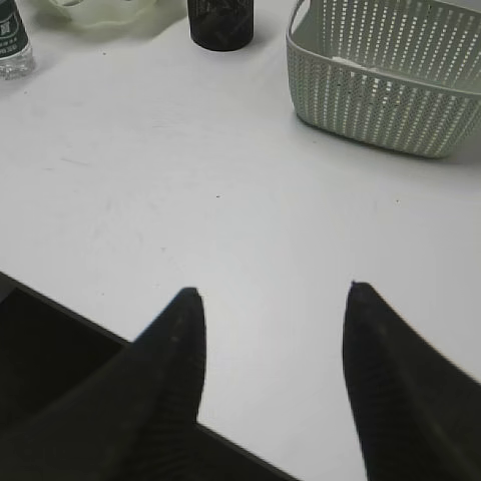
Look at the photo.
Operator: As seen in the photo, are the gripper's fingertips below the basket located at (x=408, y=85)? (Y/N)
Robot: Y.
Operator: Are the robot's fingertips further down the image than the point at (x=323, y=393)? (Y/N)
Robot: N.
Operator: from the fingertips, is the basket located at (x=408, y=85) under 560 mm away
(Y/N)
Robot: Y.
